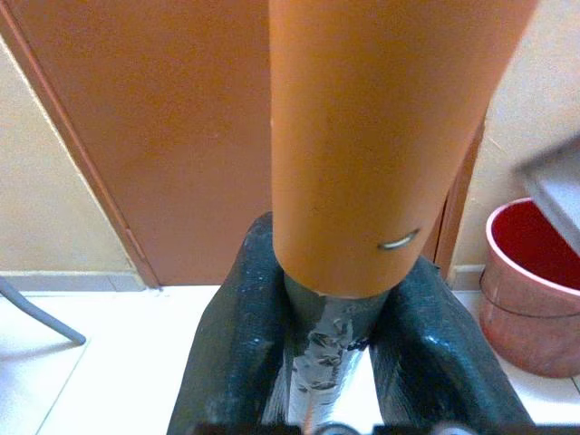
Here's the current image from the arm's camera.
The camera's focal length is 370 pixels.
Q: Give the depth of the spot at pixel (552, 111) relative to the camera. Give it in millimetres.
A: 666 mm
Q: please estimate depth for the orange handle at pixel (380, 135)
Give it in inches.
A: 1.8 in
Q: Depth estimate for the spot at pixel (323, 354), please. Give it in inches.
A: 3.0 in
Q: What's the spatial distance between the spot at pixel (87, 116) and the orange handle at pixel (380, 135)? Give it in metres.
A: 0.872 m
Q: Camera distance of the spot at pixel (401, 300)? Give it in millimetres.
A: 66 mm
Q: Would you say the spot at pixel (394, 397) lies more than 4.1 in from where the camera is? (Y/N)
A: N
